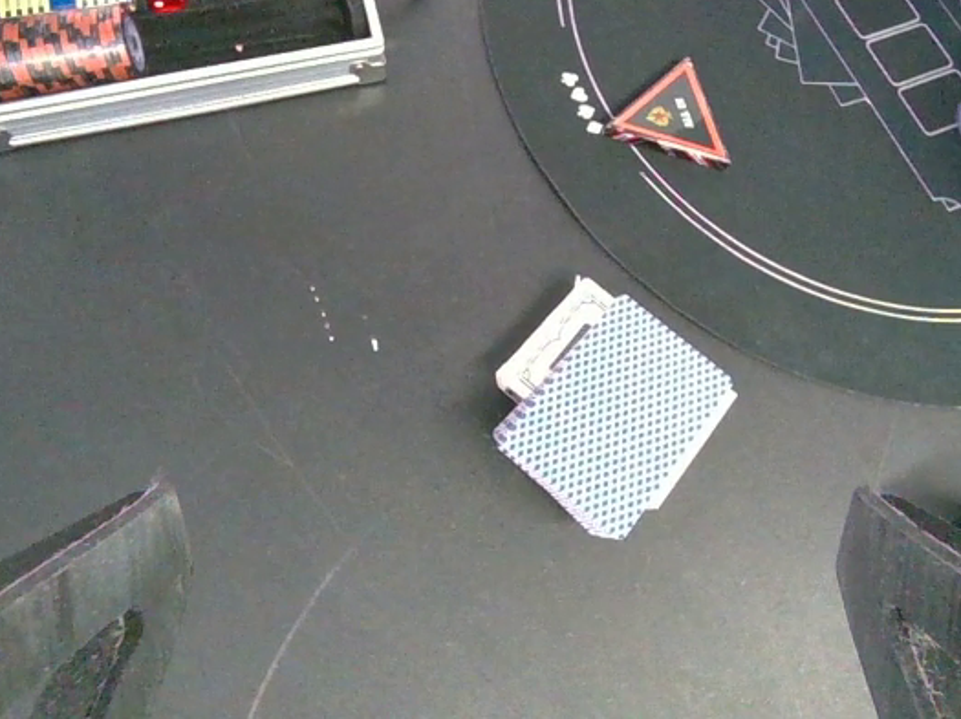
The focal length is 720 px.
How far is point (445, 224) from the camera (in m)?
0.364
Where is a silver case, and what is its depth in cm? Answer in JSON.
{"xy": [196, 88], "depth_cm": 35.0}
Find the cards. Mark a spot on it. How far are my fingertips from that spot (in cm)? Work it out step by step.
Where the fingertips would meet: pixel (513, 533), depth ≈ 9.6 cm
Cards: pixel (617, 412), depth ≈ 30.6 cm
Ahead = object depth − fingertip depth = 30.6 − 9.6 = 21.0 cm
Right of the fingertips ≈ 4.6 cm
Down from the fingertips ≈ 2.1 cm
Total distance = √(ahead² + right² + down²) = √(21.0² + 4.6² + 2.1²) = 21.6 cm
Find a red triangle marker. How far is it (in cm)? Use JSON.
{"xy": [674, 116], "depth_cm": 38.6}
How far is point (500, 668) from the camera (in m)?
0.300
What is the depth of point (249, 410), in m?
0.326
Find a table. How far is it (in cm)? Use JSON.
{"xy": [288, 390], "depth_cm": 33.0}
